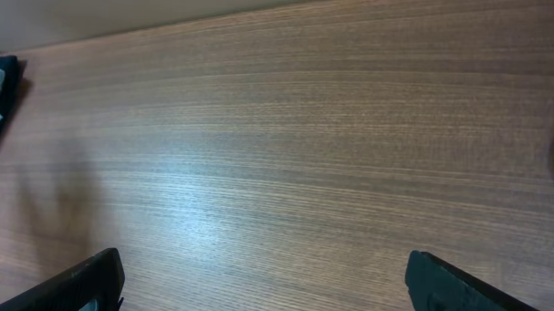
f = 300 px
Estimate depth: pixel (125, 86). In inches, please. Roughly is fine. It's 17 in away.
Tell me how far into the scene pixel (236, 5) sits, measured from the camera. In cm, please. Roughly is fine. 39 cm, roughly.
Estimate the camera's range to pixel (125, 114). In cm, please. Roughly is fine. Roughly 42 cm.
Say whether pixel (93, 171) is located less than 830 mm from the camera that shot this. Yes.
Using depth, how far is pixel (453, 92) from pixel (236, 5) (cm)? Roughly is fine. About 28 cm apart.
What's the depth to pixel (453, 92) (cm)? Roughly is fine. Depth: 28 cm.
